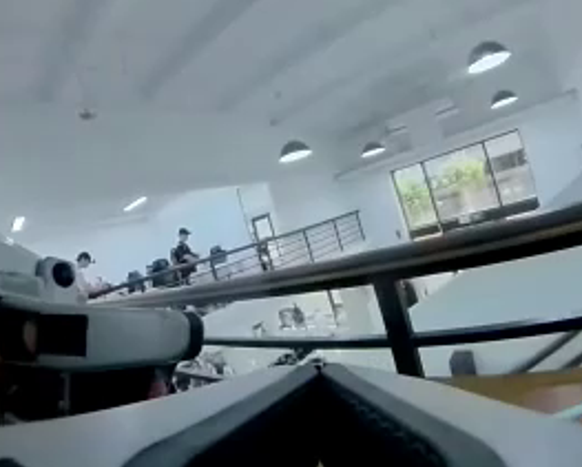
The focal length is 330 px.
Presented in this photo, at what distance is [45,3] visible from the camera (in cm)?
235.7

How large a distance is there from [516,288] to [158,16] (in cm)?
425.1

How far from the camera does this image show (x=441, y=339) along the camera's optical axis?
766 millimetres

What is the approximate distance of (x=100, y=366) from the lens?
0.493ft

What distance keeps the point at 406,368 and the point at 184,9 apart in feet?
13.025

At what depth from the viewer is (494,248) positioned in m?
0.622

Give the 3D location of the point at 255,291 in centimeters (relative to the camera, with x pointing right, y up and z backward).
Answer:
(-11.7, -18.9, -109.8)

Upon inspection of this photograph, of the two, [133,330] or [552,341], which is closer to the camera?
[133,330]

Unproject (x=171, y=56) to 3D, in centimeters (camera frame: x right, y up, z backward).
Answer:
(-162.2, 231.6, -397.8)

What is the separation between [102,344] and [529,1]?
6246mm

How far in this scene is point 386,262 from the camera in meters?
0.789

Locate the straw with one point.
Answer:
(569, 412)

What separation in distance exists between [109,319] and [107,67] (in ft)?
15.676

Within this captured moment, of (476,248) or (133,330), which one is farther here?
(476,248)

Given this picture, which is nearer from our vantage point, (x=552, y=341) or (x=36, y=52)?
(x=552, y=341)

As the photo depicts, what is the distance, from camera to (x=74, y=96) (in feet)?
13.402

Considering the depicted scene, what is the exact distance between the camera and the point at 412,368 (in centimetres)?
81.9

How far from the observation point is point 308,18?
3.865m
